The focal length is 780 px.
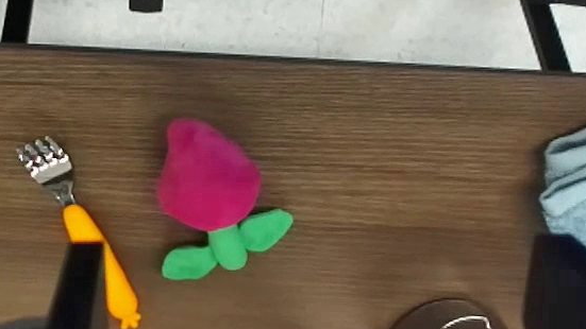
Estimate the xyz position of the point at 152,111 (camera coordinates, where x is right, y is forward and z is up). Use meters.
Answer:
(-0.088, 0.485, 0.033)

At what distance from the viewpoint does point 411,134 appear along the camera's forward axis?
0.513 meters

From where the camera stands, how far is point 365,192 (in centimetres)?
52.6

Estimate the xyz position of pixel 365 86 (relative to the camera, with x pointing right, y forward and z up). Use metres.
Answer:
(0.044, 0.497, 0.049)

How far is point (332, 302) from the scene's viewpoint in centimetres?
54.8

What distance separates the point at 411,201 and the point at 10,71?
27.2cm

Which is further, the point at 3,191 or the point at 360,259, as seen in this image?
the point at 360,259

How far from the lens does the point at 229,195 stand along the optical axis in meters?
0.459

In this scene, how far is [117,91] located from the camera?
0.477 meters

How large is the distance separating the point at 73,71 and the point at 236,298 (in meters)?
0.191

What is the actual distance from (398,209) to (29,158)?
0.245 meters

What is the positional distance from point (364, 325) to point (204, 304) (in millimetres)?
114

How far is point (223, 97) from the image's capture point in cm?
48.7

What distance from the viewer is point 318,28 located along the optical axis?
1.233 metres

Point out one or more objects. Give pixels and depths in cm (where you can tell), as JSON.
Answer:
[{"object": "table", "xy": [387, 144], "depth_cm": 51.5}, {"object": "fork", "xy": [84, 229]}]

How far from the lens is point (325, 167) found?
1.691 feet

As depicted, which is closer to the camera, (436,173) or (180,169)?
(180,169)

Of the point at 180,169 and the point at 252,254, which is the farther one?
the point at 252,254
